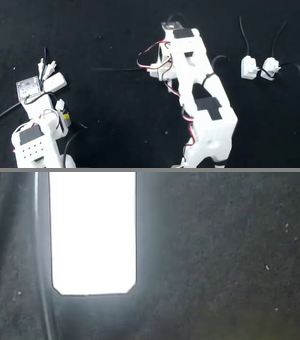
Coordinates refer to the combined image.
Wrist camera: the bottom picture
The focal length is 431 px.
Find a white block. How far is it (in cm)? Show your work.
Location: (92, 195)
Edges: (50, 193), (135, 193)
Size in the image = 135 - 50 = 85 px
Real size ≈ 2.1 cm
Depth = focal length * real size / size in the image = 431 * 2.1 / 85 = 10.6 cm
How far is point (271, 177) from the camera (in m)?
0.135
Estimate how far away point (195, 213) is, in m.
0.136
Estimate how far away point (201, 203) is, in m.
0.135
